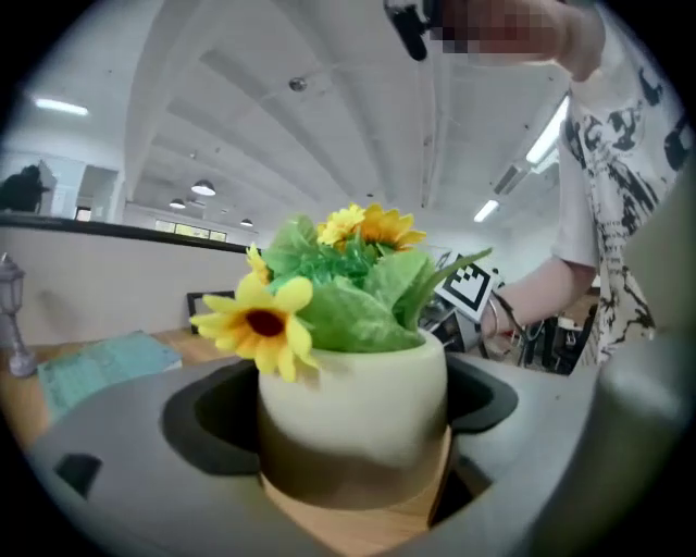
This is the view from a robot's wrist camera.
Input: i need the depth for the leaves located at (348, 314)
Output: 6.4 cm
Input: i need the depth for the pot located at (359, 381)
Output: 5.2 cm
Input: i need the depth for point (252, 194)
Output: 490.0 cm
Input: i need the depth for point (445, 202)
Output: 420.4 cm
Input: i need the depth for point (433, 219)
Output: 470.3 cm
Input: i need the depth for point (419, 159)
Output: 292.1 cm
